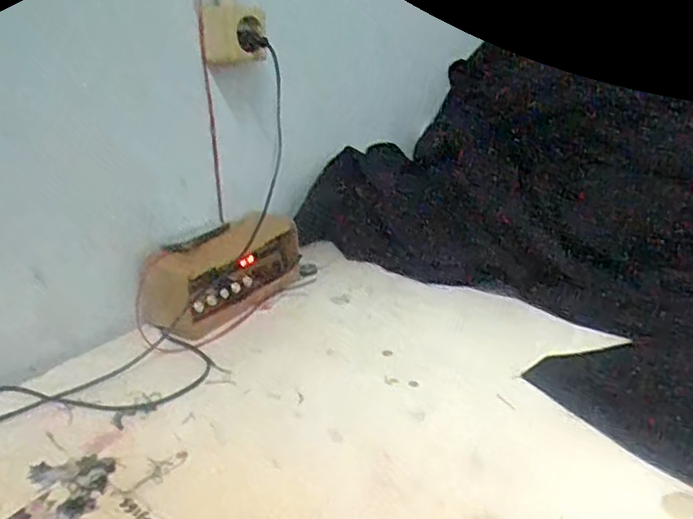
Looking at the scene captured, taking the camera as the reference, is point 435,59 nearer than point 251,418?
No

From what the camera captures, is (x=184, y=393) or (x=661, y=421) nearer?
(x=661, y=421)

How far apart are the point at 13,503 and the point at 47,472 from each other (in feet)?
0.105

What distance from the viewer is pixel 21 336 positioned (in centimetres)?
61.4

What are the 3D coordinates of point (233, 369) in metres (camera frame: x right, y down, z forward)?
(-0.109, 0.106, 0.626)

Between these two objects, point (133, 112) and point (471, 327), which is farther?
point (471, 327)

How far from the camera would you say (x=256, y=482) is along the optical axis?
485 millimetres

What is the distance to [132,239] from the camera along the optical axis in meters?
0.686

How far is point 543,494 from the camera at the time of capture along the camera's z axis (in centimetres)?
45.9

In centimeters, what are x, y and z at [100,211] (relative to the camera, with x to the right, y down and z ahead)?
(-23.3, -4.5, 61.2)

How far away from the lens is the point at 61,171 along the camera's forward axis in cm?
51.7

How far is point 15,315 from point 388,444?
0.352 metres

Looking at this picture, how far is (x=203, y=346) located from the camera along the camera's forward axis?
660 millimetres

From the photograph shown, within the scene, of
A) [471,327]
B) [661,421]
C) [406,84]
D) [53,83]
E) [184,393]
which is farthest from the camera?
[406,84]

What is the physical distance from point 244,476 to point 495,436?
0.199 meters

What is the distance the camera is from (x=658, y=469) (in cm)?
47.6

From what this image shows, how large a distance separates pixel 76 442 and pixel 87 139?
0.254 meters

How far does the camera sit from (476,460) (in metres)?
0.497

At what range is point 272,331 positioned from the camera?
689 millimetres

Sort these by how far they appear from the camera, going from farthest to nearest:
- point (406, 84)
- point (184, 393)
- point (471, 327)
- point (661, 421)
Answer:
1. point (406, 84)
2. point (471, 327)
3. point (184, 393)
4. point (661, 421)

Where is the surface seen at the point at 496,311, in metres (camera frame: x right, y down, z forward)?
(0.163, 0.056, 0.707)

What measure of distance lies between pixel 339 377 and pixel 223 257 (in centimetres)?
19.1

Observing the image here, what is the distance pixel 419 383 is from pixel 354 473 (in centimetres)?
12.5
